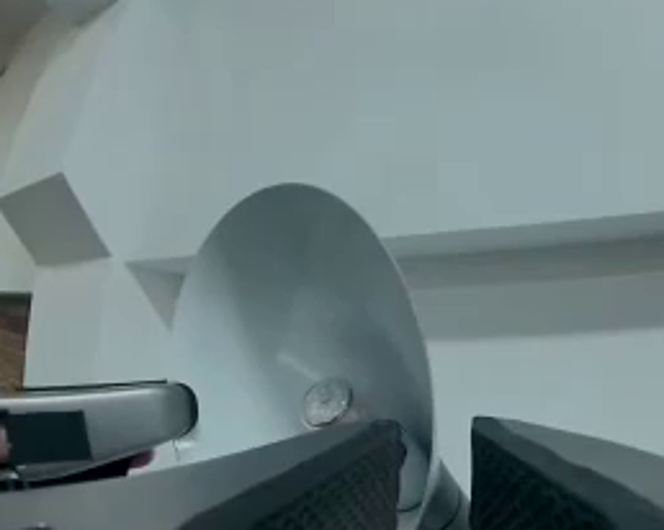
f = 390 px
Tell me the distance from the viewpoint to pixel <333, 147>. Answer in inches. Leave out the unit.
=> 25.9
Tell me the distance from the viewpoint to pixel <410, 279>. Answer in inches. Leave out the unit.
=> 28.0
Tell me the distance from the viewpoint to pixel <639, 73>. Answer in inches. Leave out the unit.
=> 17.1
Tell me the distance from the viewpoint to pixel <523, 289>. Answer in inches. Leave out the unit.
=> 24.1
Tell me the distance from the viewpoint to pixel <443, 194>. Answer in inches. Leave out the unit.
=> 21.6
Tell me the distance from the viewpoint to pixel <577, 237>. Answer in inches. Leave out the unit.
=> 21.2
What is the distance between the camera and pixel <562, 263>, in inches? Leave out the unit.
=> 23.1
